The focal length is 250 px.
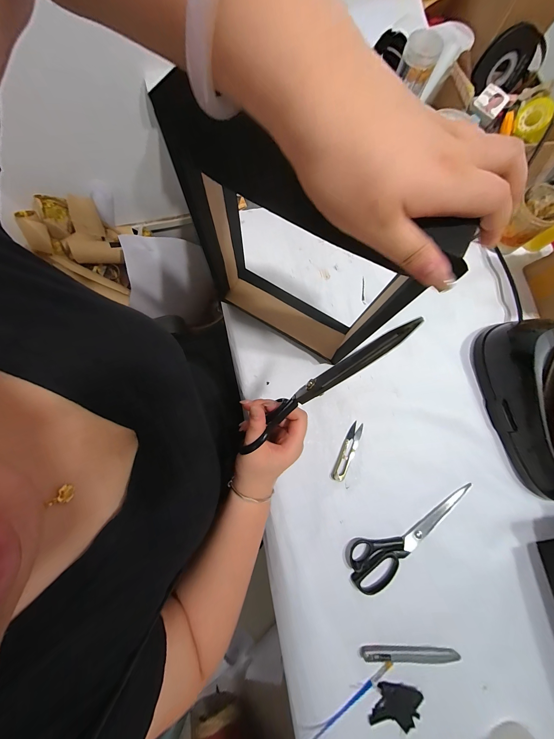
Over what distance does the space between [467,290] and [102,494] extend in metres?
0.591

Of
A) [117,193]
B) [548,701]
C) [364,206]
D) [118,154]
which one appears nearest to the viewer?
[364,206]

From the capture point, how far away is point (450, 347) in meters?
0.460

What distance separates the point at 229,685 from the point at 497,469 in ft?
4.094

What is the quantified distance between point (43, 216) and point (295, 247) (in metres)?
0.794

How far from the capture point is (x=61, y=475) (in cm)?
17.3

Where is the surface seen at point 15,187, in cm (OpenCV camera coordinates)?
(-65.1, -45.2, 62.7)

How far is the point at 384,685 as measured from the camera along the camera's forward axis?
0.359 metres

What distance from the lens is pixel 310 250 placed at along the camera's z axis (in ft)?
1.604

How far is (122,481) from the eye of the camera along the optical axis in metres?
0.212

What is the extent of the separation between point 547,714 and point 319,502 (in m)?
0.391

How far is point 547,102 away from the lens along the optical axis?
0.441m

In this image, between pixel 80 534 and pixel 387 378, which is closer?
pixel 80 534

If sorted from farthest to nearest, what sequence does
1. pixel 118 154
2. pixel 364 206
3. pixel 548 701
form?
pixel 118 154
pixel 548 701
pixel 364 206

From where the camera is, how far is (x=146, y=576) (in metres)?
0.228

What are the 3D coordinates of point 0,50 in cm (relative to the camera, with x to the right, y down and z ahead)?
(-18.3, -21.0, 16.6)

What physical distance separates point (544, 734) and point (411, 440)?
399 mm

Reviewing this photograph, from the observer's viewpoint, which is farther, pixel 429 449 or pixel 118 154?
pixel 118 154

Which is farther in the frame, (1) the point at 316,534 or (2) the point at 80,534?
(1) the point at 316,534

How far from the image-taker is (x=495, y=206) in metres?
0.154

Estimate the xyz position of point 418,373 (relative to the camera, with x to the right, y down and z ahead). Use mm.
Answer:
(257, 7, 456)

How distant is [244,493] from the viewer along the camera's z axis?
1.053ft

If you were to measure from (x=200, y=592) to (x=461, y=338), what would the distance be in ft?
1.854
